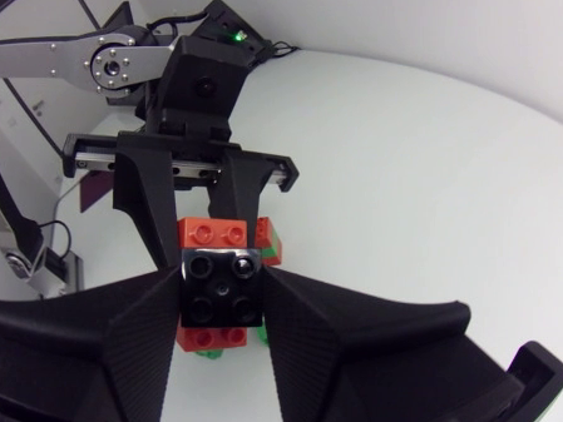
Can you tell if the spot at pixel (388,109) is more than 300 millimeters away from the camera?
yes
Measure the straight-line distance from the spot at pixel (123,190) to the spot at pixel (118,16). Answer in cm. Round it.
Taking depth into account, the spot at pixel (123,190) and the spot at pixel (118,16) are 92 centimeters apart.
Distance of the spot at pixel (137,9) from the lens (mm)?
In this image, the depth of the spot at pixel (137,9) is roughly 1864 millimeters.
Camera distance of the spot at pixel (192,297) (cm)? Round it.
The z-distance from the camera to the spot at pixel (192,297) is 10 centimeters.
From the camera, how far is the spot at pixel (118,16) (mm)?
The distance from the camera to the spot at pixel (118,16) is 670 millimeters.
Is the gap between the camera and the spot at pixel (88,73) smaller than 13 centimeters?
no
